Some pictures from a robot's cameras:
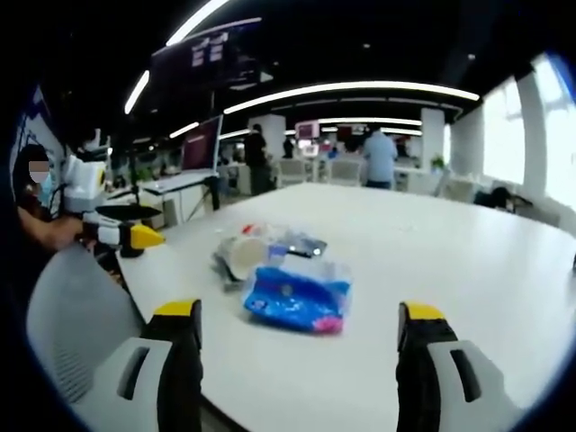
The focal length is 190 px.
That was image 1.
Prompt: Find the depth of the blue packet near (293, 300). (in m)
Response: approx. 0.243 m

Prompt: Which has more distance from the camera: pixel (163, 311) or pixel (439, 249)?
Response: pixel (439, 249)

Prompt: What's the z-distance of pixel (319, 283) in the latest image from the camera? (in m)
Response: approx. 0.247 m

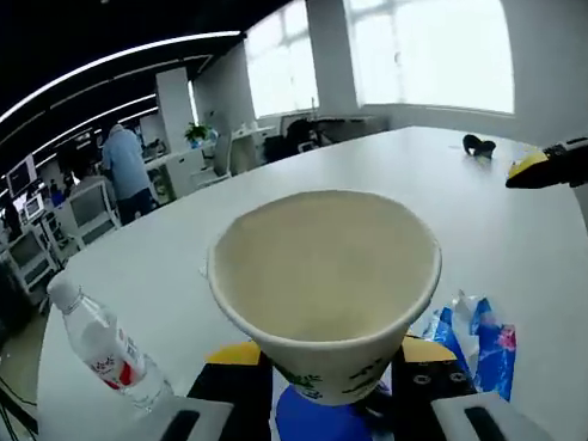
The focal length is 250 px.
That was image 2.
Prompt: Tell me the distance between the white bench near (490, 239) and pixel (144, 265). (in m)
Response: approx. 0.711 m

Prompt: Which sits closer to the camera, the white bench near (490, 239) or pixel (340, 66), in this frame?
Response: the white bench near (490, 239)

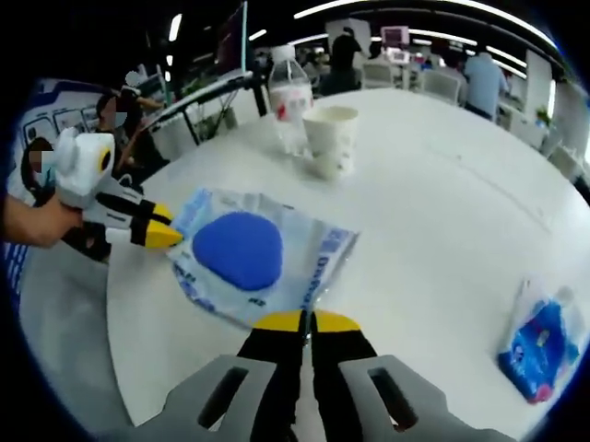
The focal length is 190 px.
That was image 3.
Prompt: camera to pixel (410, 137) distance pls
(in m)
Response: approx. 0.308 m

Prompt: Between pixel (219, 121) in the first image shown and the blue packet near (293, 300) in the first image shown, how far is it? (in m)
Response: approx. 0.707 m

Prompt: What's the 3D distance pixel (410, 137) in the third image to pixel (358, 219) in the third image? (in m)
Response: approx. 0.249 m

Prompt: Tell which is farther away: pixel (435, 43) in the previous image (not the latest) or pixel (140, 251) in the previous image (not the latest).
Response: pixel (435, 43) in the previous image (not the latest)

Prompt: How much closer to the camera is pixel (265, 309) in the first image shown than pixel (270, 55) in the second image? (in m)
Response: 3.229 m

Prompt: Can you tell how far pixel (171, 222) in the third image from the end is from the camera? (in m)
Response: approx. 1.854 m

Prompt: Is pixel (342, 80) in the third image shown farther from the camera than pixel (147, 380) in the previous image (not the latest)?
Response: yes

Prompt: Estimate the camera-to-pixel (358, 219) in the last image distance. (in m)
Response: approx. 0.193 m

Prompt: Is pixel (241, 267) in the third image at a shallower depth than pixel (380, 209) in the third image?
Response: yes

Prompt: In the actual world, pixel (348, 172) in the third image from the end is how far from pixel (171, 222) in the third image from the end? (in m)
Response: approx. 2.443 m

